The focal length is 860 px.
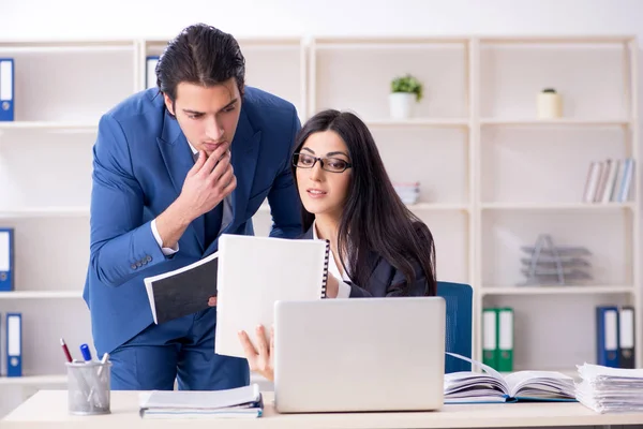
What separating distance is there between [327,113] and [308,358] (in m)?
0.91

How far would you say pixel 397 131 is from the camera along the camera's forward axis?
4512 millimetres

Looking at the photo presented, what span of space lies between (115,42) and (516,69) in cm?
208

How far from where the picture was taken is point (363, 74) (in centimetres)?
452

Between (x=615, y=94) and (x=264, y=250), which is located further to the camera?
(x=615, y=94)

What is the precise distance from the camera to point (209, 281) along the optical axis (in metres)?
1.94

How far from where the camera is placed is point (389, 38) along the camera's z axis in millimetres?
4297

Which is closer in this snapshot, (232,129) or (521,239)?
(232,129)

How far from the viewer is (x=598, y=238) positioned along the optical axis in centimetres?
461

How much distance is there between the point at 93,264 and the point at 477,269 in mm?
2607

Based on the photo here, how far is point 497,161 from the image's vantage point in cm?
456

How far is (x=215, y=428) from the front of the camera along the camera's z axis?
148cm

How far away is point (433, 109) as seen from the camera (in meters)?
4.55

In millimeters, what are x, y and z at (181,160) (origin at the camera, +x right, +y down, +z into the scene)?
(-342, -132, 2107)

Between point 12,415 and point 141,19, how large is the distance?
3.23 meters

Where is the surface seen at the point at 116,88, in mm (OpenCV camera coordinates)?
(-1069, -656, 4484)

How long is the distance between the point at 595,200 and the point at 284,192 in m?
2.55

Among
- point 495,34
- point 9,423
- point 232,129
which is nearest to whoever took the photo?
point 9,423

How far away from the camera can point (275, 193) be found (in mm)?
2361

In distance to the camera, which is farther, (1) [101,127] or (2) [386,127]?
(2) [386,127]

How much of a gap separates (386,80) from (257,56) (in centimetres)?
69

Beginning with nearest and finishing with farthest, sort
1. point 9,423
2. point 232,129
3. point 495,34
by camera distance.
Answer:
point 9,423, point 232,129, point 495,34

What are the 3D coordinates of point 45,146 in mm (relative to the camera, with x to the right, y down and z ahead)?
(-1435, -354, 4477)
